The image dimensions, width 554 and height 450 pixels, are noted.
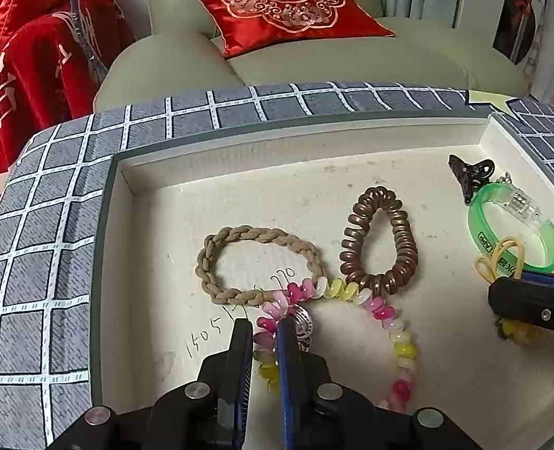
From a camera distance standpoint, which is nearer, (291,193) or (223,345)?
(223,345)

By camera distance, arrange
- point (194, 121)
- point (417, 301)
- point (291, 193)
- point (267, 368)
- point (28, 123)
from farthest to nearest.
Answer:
point (28, 123) → point (194, 121) → point (291, 193) → point (417, 301) → point (267, 368)

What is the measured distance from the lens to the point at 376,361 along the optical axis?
0.418 feet

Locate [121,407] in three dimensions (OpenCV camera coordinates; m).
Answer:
(-0.060, 0.070, 0.100)

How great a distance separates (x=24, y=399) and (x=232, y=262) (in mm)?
136

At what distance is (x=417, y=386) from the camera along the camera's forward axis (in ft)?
0.391

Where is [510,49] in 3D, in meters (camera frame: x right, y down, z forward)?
(1.142, -0.881, 1.097)

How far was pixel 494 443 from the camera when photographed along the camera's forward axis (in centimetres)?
9.8

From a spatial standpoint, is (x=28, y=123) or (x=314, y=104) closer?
(x=314, y=104)

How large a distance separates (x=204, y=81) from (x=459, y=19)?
983 mm

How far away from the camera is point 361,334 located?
0.135m

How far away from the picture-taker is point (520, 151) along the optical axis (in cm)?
19.6

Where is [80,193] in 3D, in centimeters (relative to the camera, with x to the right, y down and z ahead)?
(-14.1, -2.5, 20.1)

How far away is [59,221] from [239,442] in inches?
7.45

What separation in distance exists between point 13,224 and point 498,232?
1.108 ft

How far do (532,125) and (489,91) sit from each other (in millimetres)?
350

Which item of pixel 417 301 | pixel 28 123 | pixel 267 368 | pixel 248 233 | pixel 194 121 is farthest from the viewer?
pixel 28 123

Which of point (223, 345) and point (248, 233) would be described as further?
point (248, 233)

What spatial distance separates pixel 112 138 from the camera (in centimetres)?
24.4

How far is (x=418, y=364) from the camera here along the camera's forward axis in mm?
126

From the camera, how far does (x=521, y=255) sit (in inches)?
5.63

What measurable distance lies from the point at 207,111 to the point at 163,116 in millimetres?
40

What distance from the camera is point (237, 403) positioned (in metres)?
0.073
